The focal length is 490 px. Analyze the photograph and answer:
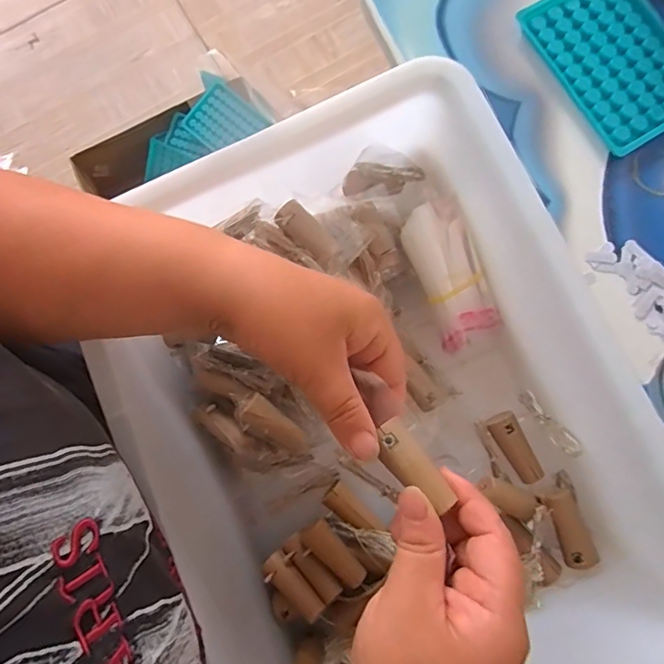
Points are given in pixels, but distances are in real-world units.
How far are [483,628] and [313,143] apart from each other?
27.6 centimetres

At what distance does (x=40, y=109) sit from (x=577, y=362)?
3.322ft

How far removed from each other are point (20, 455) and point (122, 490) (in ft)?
0.187

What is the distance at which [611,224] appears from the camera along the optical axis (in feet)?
1.180

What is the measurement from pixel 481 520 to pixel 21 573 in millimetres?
196

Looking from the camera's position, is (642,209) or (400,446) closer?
(400,446)

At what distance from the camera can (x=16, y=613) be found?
0.174 metres

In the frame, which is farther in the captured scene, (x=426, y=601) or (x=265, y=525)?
(x=265, y=525)

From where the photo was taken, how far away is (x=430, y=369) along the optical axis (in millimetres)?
379

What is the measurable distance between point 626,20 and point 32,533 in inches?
19.67

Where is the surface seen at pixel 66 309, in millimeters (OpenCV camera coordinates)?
(-135, -12, 240)

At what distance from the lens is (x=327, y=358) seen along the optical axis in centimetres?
23.7

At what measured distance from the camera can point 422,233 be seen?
0.348 m

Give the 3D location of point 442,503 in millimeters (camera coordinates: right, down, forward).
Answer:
(53, 83, 244)

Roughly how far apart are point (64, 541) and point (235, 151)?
233 mm

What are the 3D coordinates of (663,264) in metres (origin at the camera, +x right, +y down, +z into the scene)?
(0.230, -0.048, 0.357)

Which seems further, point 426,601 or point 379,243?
point 379,243

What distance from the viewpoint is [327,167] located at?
33.6 cm

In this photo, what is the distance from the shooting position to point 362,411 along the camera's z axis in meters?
0.247

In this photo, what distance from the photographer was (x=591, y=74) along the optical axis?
1.210ft

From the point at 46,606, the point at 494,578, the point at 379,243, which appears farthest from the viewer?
the point at 379,243

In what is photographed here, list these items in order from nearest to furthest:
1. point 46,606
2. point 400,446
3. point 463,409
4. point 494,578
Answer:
point 46,606 < point 494,578 < point 400,446 < point 463,409

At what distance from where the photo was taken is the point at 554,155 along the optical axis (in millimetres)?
363
